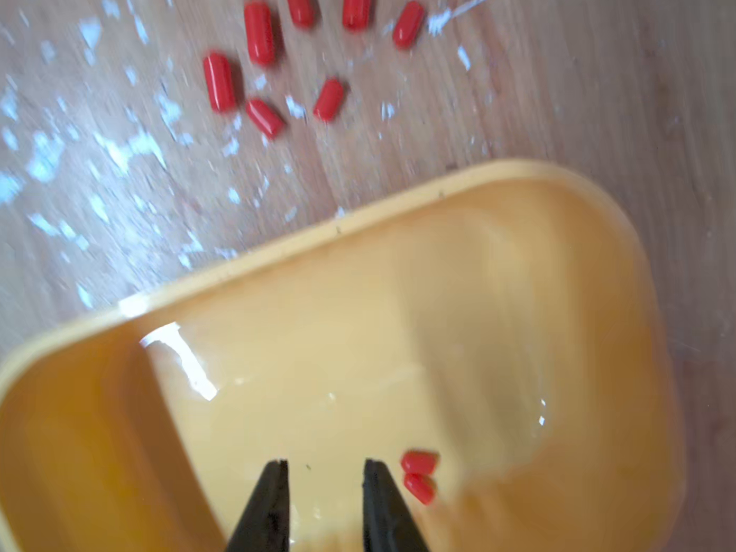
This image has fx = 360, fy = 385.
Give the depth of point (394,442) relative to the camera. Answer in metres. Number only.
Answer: 0.197
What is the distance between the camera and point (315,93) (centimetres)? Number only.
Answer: 17.3
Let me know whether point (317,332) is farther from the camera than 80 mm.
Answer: Yes
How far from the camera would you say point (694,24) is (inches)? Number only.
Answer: 7.6
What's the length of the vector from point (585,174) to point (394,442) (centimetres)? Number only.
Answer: 16.5
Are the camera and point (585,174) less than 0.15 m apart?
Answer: No
